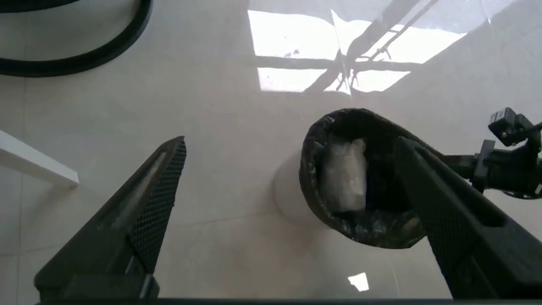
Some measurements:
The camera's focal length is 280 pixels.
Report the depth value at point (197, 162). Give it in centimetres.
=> It's about 69.2 centimetres away.
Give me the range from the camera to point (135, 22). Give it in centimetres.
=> The camera is 71.9 centimetres from point (135, 22).
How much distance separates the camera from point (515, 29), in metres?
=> I'd estimate 1.204 metres.
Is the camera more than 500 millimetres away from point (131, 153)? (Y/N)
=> Y
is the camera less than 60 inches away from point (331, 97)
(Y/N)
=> Y
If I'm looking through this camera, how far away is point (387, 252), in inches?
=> I'd say 30.6 inches.
